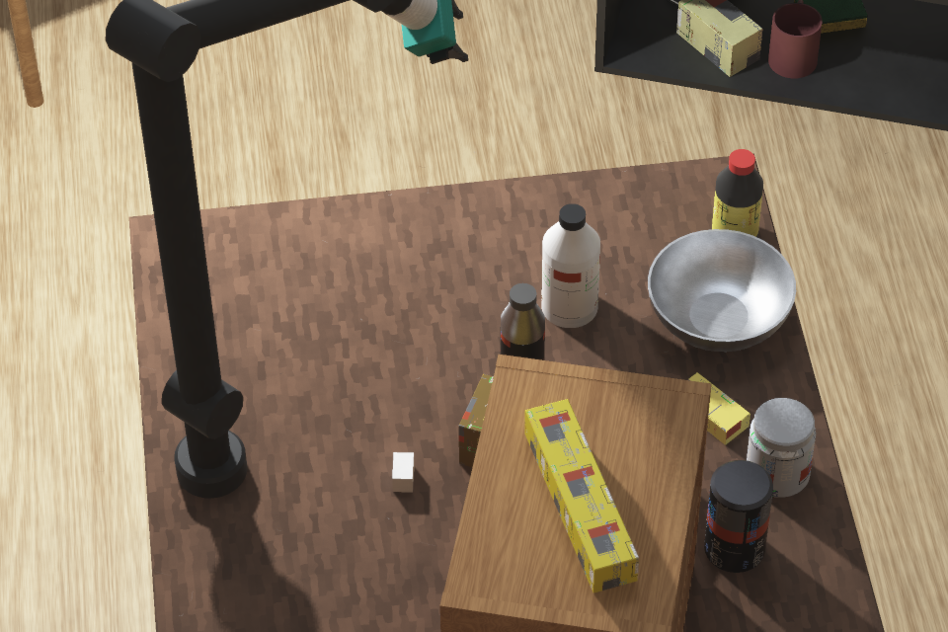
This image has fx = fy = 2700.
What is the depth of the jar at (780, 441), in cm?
305.8
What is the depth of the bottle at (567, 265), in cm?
308.6
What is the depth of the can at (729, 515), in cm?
283.3
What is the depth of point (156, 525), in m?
2.963
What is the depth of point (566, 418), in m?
2.605
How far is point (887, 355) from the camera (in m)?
4.082
